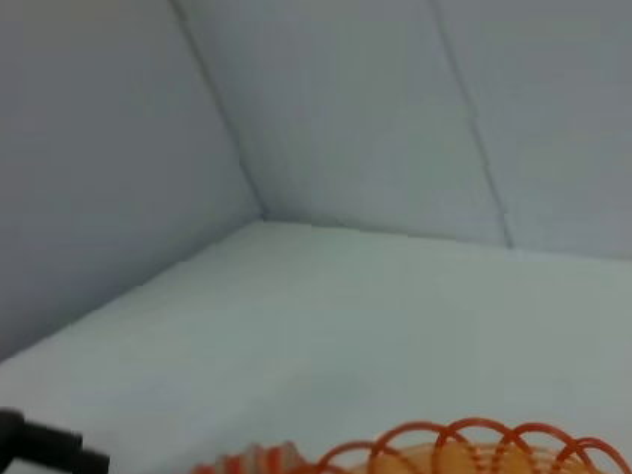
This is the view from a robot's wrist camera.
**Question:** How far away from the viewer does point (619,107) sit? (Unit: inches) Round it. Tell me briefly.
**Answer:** The camera is 22 inches from point (619,107).

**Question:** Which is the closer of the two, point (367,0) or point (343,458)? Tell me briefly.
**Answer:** Point (343,458), it seems.

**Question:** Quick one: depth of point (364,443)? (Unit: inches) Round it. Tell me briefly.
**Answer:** Roughly 20 inches from the viewpoint.

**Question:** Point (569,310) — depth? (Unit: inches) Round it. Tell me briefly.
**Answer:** 23 inches.

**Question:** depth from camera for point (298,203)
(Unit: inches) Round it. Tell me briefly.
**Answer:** 38 inches, roughly.

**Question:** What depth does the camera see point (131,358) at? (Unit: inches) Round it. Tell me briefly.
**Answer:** About 31 inches from the camera.

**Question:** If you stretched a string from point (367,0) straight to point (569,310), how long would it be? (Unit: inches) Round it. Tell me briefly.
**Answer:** That's roughly 11 inches.

